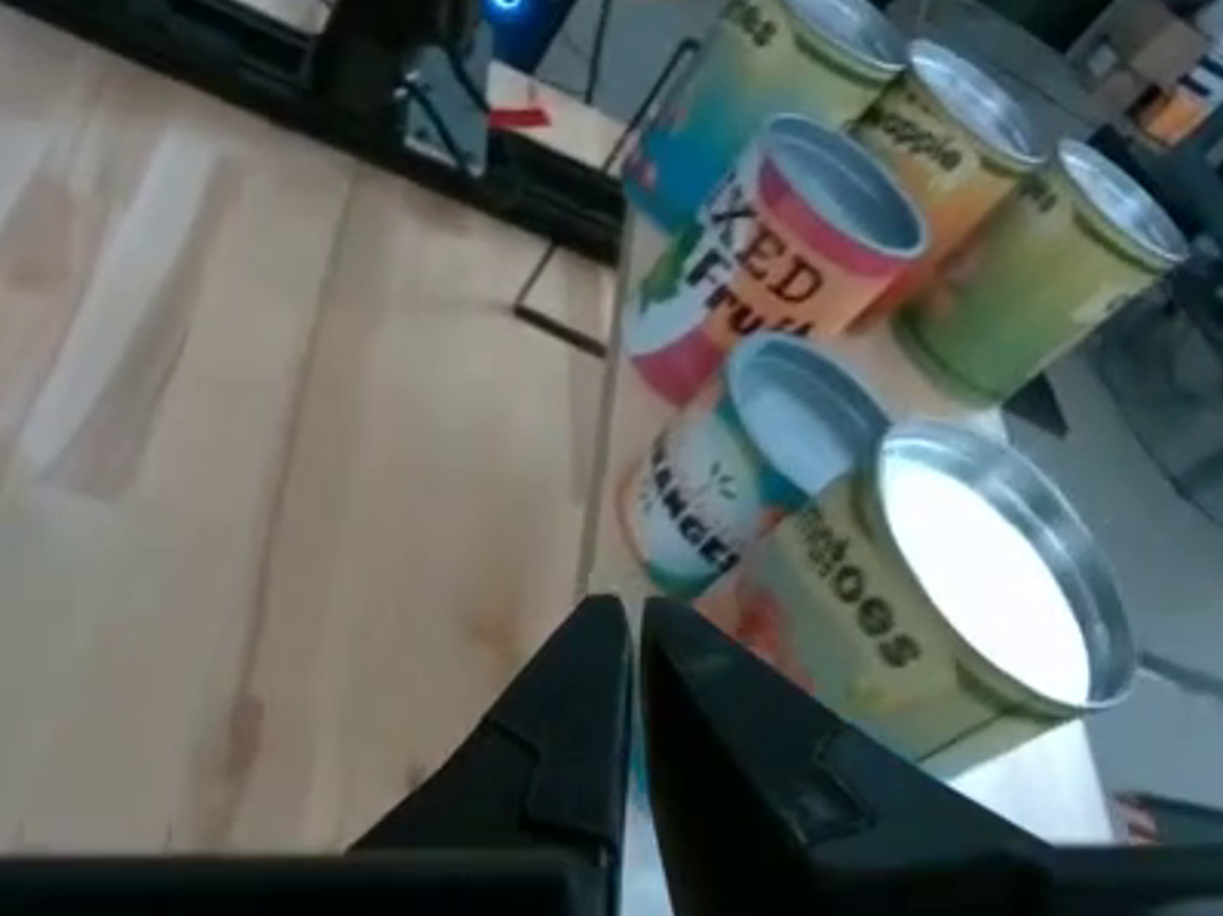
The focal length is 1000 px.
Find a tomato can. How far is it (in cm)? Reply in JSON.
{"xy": [927, 605], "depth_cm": 18.0}
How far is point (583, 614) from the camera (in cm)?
10.1
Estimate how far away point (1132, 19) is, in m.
5.098
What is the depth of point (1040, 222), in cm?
39.4
